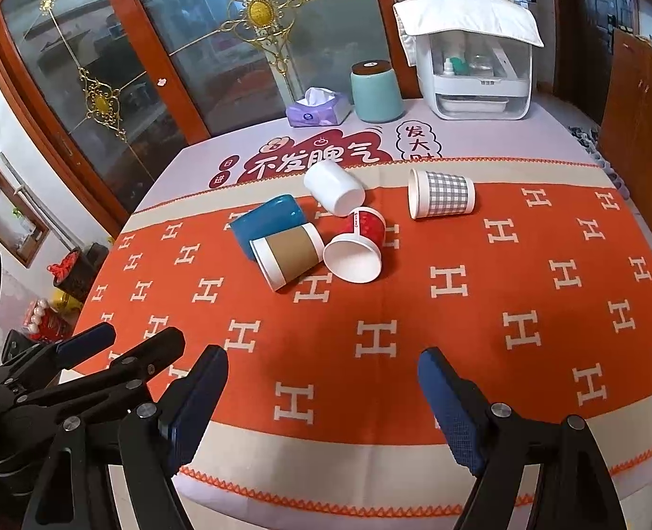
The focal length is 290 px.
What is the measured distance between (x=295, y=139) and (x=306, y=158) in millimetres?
113

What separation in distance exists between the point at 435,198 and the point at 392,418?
0.276m

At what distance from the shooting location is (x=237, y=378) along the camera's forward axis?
33.0 centimetres

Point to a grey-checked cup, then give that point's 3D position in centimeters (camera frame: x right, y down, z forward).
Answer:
[441, 194], at (15.4, -9.6, 35.8)

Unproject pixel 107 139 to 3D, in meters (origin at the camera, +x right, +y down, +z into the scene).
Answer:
(-0.909, -0.538, 0.872)

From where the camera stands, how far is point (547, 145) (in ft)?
1.485

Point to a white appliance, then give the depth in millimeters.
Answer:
(475, 62), 449 millimeters

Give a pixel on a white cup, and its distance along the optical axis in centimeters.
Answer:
(334,186), 42.0 centimeters

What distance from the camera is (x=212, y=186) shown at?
0.625 metres

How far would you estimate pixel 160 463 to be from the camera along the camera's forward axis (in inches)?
2.07

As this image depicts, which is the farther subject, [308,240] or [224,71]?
[224,71]

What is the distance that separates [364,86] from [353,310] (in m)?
0.493

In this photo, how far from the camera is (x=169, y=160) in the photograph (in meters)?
1.008

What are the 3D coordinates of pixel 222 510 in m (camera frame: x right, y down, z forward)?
(-0.120, 0.283, 0.228)

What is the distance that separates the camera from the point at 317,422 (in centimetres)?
27.8

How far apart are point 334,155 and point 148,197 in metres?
0.557

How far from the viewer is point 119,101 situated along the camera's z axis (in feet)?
2.417

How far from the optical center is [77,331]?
472mm

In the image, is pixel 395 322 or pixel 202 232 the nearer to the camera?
pixel 395 322

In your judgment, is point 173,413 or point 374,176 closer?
point 173,413

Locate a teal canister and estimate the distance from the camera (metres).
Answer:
(376, 92), 0.551 metres

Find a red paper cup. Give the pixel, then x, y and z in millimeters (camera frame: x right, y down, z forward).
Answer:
(358, 245), at (37, -22, 334)

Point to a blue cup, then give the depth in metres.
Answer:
(268, 222), 0.412 metres
